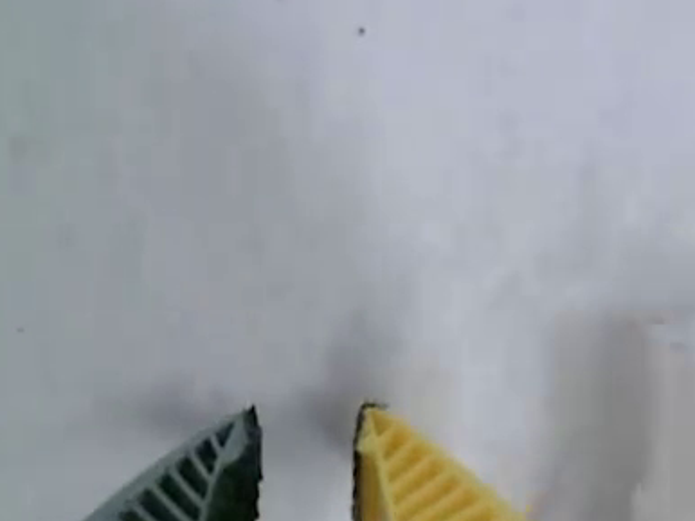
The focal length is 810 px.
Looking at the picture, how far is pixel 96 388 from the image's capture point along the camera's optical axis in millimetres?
128

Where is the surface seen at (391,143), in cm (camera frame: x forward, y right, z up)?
(12.9, 0.7, 1.8)

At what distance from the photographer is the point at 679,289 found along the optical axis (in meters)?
0.132

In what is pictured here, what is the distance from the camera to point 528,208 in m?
0.130

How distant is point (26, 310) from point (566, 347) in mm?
86

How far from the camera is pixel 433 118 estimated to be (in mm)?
129

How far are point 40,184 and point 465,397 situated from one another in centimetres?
7.5

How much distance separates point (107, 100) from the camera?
12.7 centimetres

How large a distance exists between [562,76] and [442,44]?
0.064ft

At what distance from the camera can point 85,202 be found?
0.416 feet

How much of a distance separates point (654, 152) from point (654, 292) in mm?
22

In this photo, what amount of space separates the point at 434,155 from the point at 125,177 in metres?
0.049

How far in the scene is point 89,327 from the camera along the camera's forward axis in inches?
5.02

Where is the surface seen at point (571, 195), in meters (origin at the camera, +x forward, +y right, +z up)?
(0.130, 0.035, 0.010)

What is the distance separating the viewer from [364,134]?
0.128m

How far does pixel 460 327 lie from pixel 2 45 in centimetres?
8.3

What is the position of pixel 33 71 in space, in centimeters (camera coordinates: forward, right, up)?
(12.6, -4.8, 2.9)

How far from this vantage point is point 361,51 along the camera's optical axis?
12.8 cm
